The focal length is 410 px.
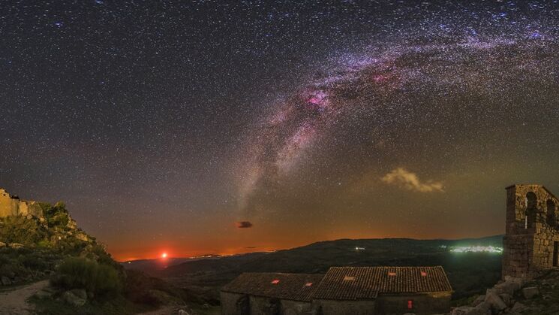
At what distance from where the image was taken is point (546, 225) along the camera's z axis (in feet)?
74.7

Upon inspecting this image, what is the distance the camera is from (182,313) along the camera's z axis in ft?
93.6

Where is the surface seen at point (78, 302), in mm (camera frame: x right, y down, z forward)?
(-11944, 8602, 24312)

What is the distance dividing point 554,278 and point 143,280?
38.7 metres

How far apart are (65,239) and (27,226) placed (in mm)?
3690

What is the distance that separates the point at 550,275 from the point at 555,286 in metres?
2.14

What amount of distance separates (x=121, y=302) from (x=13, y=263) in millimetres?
7774

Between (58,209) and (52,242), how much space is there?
1316 cm

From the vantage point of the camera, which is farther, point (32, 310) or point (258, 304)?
point (258, 304)

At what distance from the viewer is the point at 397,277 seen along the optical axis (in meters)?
36.3

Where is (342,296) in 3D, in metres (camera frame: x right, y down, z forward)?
(5.11, 11.24, 33.16)

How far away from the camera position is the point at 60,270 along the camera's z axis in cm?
2631

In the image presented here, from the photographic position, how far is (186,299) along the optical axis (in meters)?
48.3

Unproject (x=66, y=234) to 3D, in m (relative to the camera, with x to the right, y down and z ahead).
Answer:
(-22.55, 8.18, 43.31)

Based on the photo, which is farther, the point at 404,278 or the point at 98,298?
the point at 404,278

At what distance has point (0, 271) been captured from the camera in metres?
25.3

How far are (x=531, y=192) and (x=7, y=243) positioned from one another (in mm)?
40081

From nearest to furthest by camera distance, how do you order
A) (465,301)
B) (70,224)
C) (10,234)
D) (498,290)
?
(498,290) → (465,301) → (10,234) → (70,224)

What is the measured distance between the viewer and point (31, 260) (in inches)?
1151

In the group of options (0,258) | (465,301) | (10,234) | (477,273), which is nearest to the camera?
(0,258)

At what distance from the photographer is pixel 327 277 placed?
38.0 m

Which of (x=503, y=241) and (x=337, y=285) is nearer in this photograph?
(x=503, y=241)

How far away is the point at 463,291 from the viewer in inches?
2429
